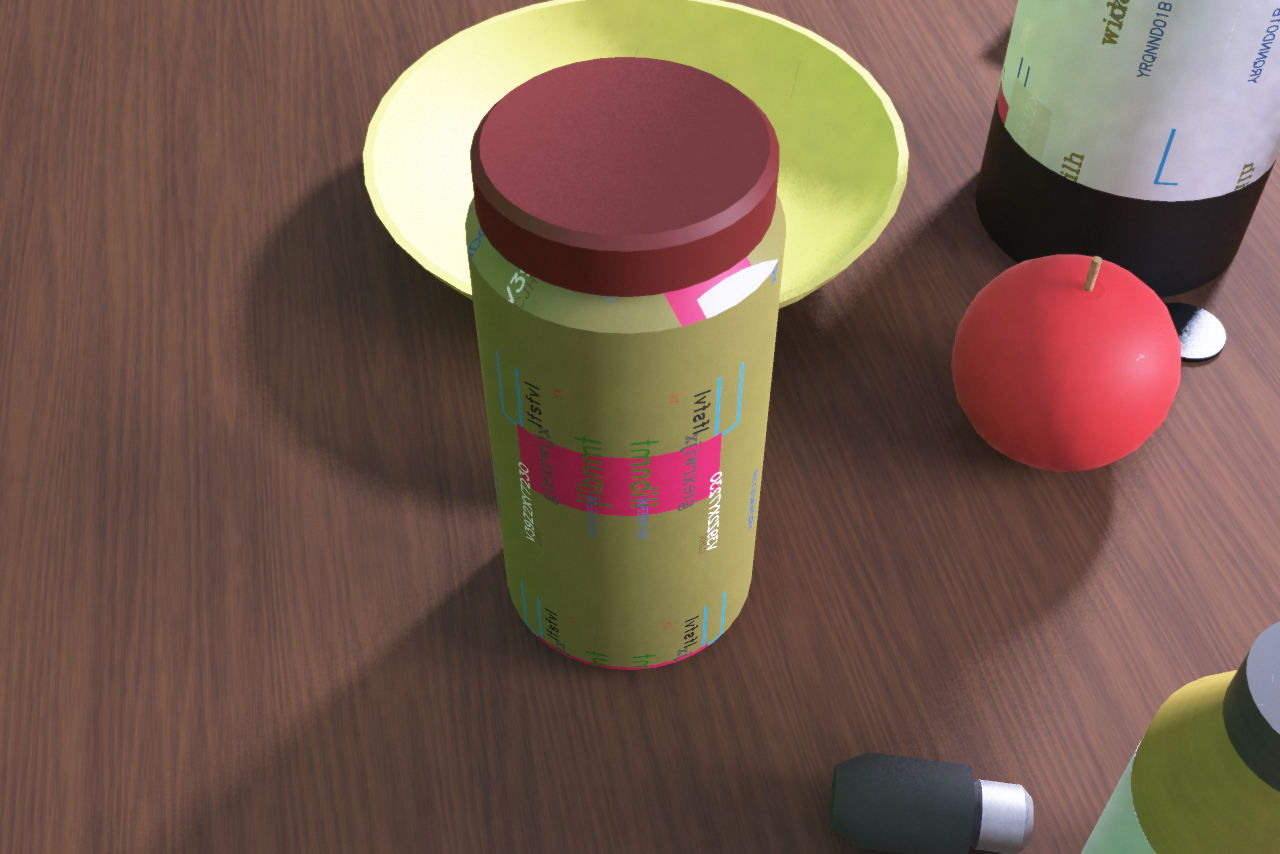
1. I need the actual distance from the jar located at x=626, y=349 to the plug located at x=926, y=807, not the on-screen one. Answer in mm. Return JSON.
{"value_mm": 127}
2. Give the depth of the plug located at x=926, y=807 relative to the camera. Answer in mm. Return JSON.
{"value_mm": 312}
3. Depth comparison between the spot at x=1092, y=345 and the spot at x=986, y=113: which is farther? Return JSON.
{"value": "spot at x=986, y=113"}
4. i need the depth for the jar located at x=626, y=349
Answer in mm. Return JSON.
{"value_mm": 267}
